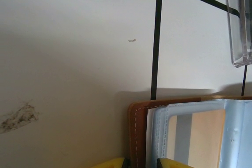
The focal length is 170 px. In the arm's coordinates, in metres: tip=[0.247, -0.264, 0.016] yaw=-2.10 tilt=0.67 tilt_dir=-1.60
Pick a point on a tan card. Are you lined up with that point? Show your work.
Tan card: at (207, 136)
Spot straight below the gripper: (142, 166)
Offset right in the image ≈ 0.049 m
Offset up in the image ≈ 0.008 m
Image right, in the arm's axes = (cos(yaw), sin(yaw)) = (cos(-2.10), sin(-2.10)) = (-0.505, -0.863)
Image up, in the arm's axes = (-sin(yaw), cos(yaw)) = (0.863, -0.505)
Move = offset right * image right + offset up * image up = 0.049 * (-0.505, -0.863) + 0.008 * (0.863, -0.505) = (-0.018, -0.046) m
Goal = tip + move = (0.247, -0.264) + (-0.018, -0.046) = (0.229, -0.310) m
Length of the move = sqrt((-0.018)^2 + (-0.046)^2) = 0.049 m
Lined up (within 0.02 m)? 0.049 >= 0.02, so no
